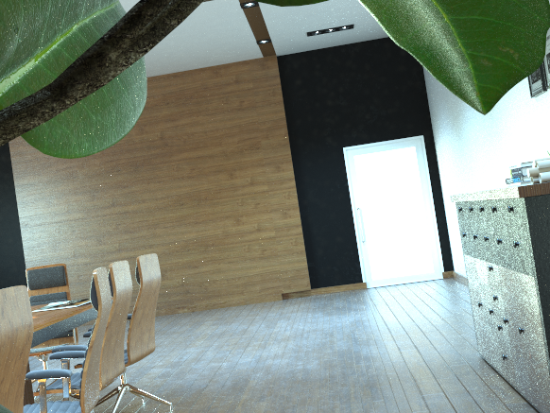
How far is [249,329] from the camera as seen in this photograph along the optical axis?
985 centimetres

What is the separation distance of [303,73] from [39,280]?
6594mm

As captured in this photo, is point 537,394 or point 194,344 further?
point 194,344

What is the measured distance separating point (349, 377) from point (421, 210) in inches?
268

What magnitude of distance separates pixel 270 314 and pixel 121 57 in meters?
10.9

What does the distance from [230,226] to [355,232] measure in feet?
6.26

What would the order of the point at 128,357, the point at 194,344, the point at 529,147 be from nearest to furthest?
the point at 128,357
the point at 529,147
the point at 194,344

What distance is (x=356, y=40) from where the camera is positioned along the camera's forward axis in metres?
12.7

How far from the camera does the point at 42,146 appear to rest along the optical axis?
0.38m

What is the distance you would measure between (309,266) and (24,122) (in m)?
12.6

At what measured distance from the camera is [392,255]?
1283 centimetres

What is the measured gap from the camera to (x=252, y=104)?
12.8 metres

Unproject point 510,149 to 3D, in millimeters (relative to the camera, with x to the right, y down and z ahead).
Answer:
(2114, -512, 7763)

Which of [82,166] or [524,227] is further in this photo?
[82,166]

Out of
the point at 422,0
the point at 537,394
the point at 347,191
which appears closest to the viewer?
the point at 422,0

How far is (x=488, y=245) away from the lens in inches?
212

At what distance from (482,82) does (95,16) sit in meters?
0.28

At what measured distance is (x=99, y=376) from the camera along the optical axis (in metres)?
4.85

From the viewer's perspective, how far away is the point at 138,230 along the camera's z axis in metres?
13.0

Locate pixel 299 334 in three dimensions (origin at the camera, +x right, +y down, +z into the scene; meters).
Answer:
(0.25, 1.35, 8.93)

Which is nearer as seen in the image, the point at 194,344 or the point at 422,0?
the point at 422,0

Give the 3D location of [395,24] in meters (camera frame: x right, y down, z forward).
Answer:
(0.08, -0.13, 0.60)

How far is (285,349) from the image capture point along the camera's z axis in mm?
8026
